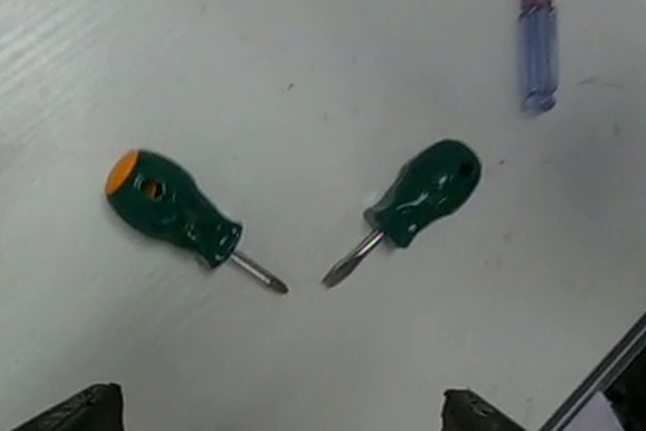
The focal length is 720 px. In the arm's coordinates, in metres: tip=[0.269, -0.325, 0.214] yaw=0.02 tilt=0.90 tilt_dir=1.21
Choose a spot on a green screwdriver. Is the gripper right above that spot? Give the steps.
Green screwdriver: at (437, 180)
Spot straight below the gripper: (118, 334)
Offset right in the picture ≈ 0.148 m
Offset up in the picture ≈ 0.072 m
Picture right, in the arm's axes = (cos(yaw), sin(yaw)) = (cos(0.02), sin(0.02)) = (1.000, 0.020)
Picture up, in the arm's axes = (-sin(yaw), cos(yaw)) = (-0.020, 1.000)
Move = offset right × picture right + offset up × picture up = 0.148 × (1.000, 0.020) + 0.072 × (-0.020, 1.000) = (0.147, 0.075) m
Goal = tip + move = (0.269, -0.325) + (0.147, 0.075) = (0.416, -0.250) m
Length of the move = √(0.147² + 0.075²) = 0.165 m
Lined up (within 0.02 m)? 0.165 ≥ 0.02, so no
